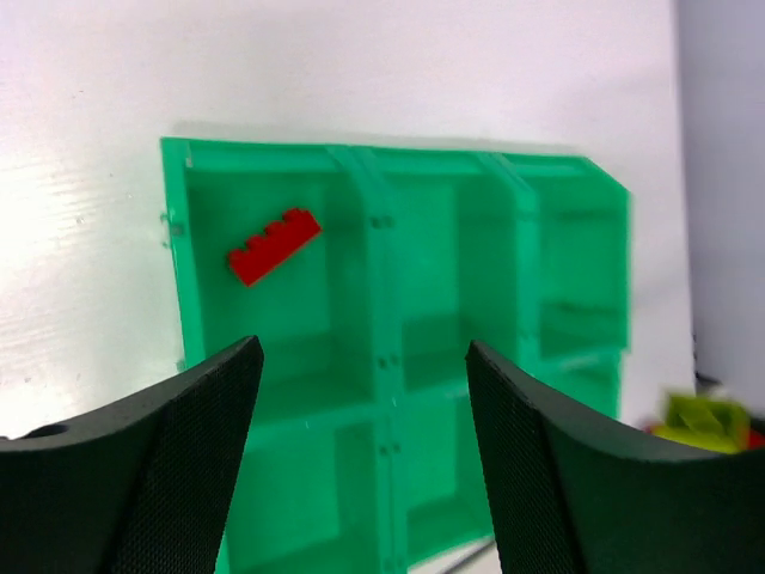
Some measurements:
Input: Does the red lego at pixel 285,236 lie closer than 250mm to the tips of the claw?
Output: Yes
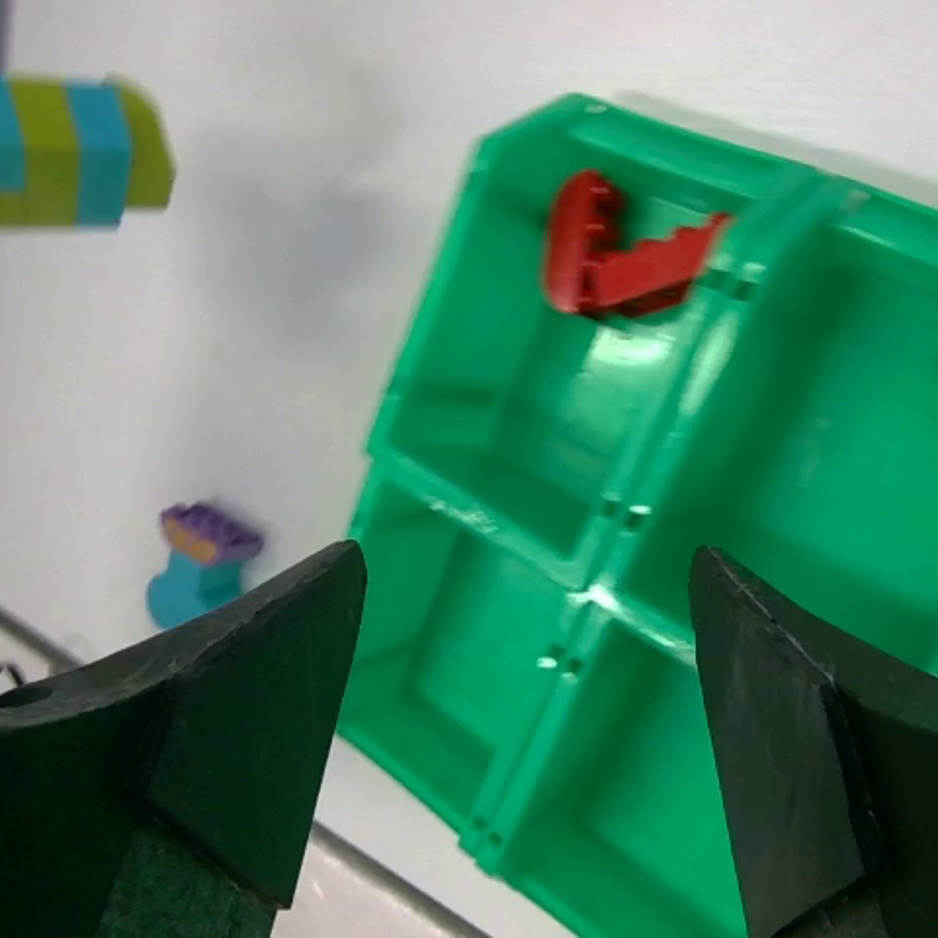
Input: Does the green tray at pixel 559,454 lie closer than 500mm to the tips of the claw?
Output: Yes
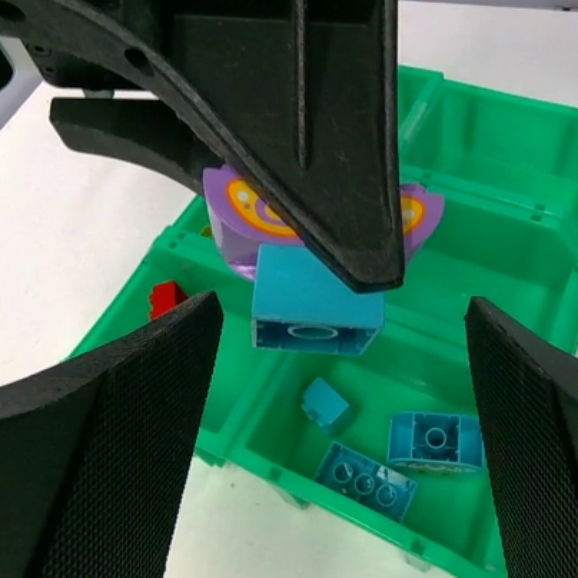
Input: Does the red lego at pixel 166,295 lie closer than 190mm to the tips of the claw?
Output: No
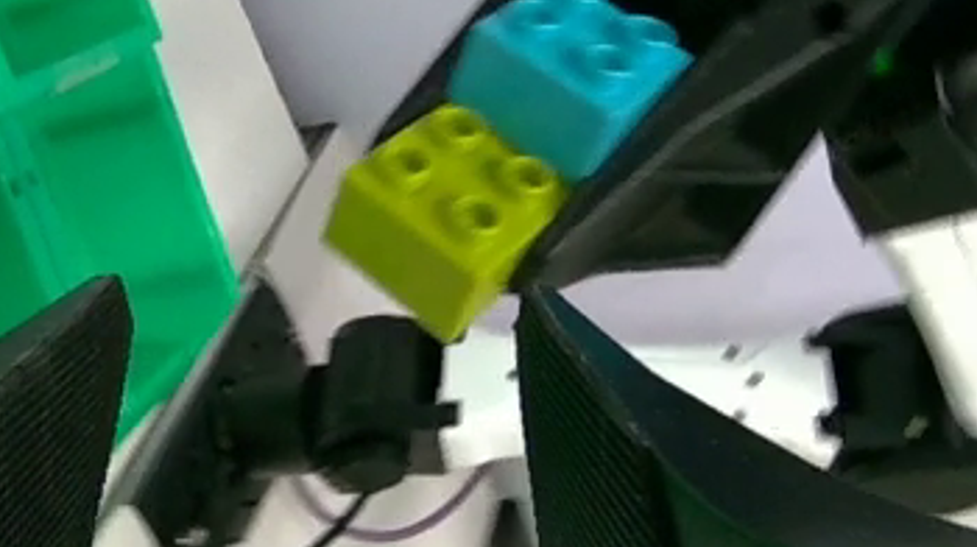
Input: Does the cyan lego at pixel 559,68 lie closer than 40mm to the tips of the claw?
Output: No
